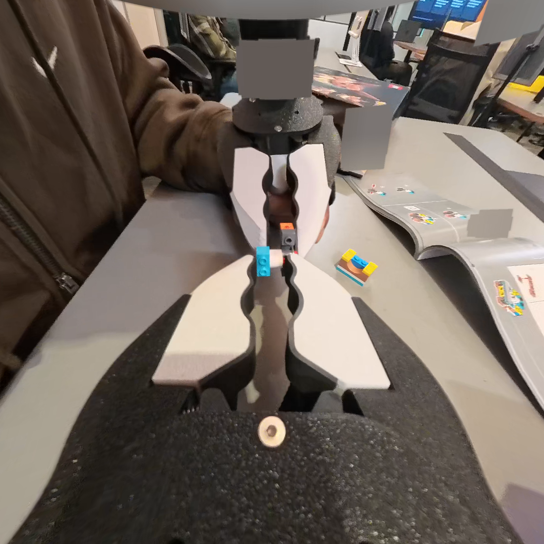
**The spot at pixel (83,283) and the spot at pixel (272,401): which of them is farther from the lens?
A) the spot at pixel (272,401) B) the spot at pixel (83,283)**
B

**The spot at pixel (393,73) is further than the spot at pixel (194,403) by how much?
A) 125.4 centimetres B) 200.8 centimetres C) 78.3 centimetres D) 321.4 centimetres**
D

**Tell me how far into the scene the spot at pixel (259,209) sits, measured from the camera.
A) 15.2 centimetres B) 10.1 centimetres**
A

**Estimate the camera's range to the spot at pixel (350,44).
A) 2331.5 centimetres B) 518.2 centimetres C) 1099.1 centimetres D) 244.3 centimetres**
D

